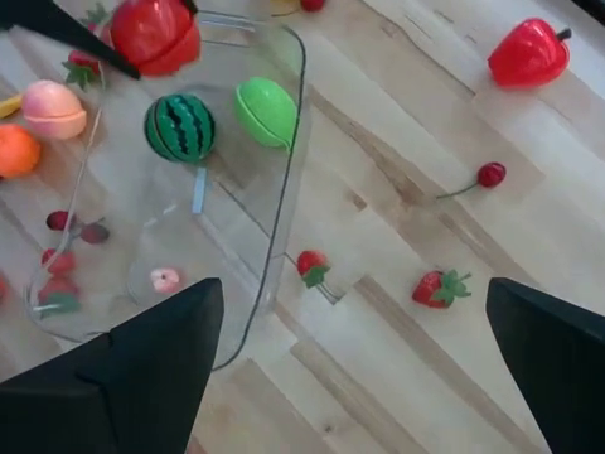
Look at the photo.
What distance is the spot at pixel 342,237 from the camera at (cm)? Answer in a sentence. Answer: From the lens, the spot at pixel 342,237 is about 37.8 centimeters away.
What distance is the spot at pixel 19,162 from the camera at (cm)? Answer in a sentence. Answer: From the lens, the spot at pixel 19,162 is about 41.7 centimeters away.
What distance is the spot at pixel 78,302 from the camera at (cm)? Answer in a sentence. Answer: From the lens, the spot at pixel 78,302 is about 41.4 centimeters away.
What distance is the spot at pixel 374,77 from the camera at (cm)? Answer in a sentence. Answer: From the lens, the spot at pixel 374,77 is about 39.0 centimeters away.
What distance is the spot at pixel 189,104 from the camera at (cm)? Answer in a sentence. Answer: From the lens, the spot at pixel 189,104 is about 36.1 centimeters away.
What distance is the spot at pixel 526,280 from the camera at (cm)? Answer in a sentence. Answer: From the lens, the spot at pixel 526,280 is about 34.6 centimeters away.
